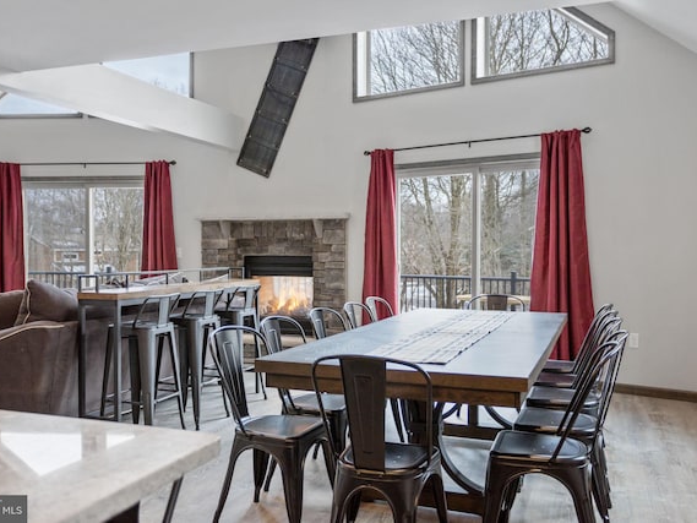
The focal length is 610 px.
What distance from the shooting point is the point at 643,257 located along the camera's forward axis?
5149 mm

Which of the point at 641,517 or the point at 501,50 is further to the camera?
the point at 501,50

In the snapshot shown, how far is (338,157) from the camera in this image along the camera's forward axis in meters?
6.66

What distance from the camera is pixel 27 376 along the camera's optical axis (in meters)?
3.75

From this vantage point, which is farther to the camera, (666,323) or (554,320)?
(666,323)

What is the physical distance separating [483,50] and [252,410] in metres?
3.99

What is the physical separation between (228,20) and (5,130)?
17.7 ft

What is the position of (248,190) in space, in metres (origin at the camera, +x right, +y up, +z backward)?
(-1.19, 0.84, -7.15)

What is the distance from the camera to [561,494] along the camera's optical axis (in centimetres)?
303

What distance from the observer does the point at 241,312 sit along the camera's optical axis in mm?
5094

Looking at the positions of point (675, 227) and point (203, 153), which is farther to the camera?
point (203, 153)

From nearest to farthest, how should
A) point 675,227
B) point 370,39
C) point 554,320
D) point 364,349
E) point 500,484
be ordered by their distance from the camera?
point 500,484
point 364,349
point 554,320
point 675,227
point 370,39

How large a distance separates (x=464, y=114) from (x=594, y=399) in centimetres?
356

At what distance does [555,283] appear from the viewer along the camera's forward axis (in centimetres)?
531

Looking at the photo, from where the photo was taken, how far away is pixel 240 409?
2702 mm

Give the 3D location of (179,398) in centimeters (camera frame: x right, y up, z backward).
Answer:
(-119, -97, -424)

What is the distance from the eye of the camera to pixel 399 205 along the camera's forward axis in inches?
254

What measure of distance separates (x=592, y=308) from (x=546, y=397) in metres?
2.37

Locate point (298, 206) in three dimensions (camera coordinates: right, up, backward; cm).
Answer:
(-57, 63, -690)

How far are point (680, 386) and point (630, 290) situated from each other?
33.5 inches

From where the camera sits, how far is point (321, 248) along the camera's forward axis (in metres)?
6.76

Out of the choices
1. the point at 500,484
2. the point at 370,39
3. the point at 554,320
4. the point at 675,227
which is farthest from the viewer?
the point at 370,39

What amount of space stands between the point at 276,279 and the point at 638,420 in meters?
4.23
